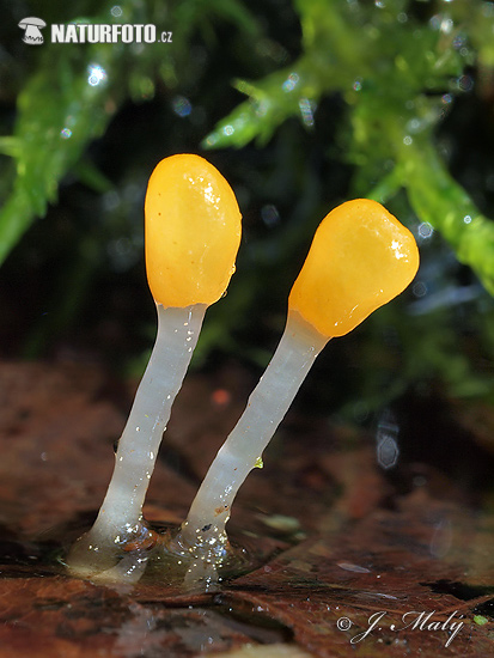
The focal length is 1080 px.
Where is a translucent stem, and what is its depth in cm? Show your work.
Pixel: (140, 438)
Endpoints: (90, 570), (188, 306)
Apparent size = sqrt((188 - 90)^2 + (570 - 306)^2) = 282 px
Real size: about 1.7 cm
Distance from the camera = focal length * real size / apparent size = 1080 * 1.7 / 282 = 6.5 cm
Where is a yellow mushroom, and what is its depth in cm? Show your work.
Pixel: (182, 309)
Endpoints: (107, 578), (207, 162)
Apparent size = sqrt((207 - 107)^2 + (578 - 162)^2) = 428 px
Real size: about 2.5 cm
Distance from the camera = focal length * real size / apparent size = 1080 * 2.5 / 428 = 6.3 cm
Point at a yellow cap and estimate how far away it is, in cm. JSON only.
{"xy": [189, 232], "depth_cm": 6.0}
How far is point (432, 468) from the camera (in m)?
0.09
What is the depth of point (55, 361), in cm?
9.6
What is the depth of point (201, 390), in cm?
9.6
